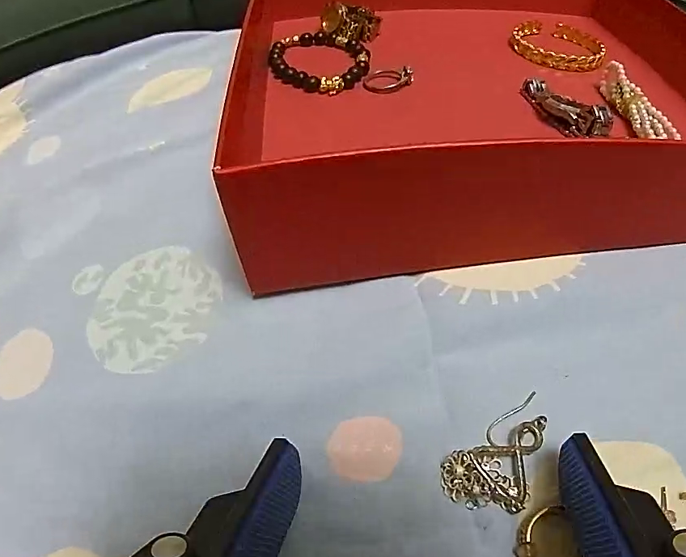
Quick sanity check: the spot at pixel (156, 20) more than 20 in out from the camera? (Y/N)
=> Y
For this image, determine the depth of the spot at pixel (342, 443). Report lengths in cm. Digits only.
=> 12.5
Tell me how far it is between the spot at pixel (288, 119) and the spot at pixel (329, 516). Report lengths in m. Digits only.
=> 0.170
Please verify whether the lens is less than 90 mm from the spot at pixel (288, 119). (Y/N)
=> N
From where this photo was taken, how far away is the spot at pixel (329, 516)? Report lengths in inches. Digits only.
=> 4.4
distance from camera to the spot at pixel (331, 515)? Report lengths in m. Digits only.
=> 0.113
